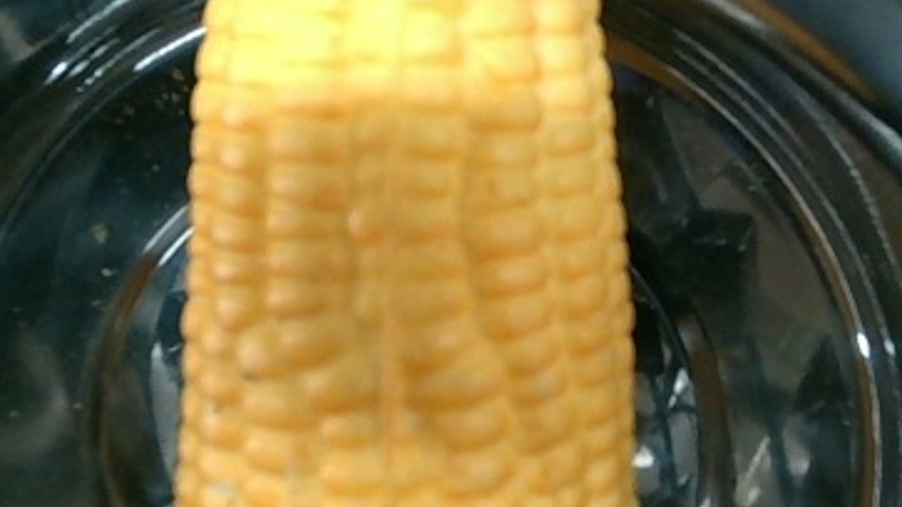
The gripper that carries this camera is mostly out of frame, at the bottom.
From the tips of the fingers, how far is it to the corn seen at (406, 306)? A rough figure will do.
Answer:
0.08 meters.
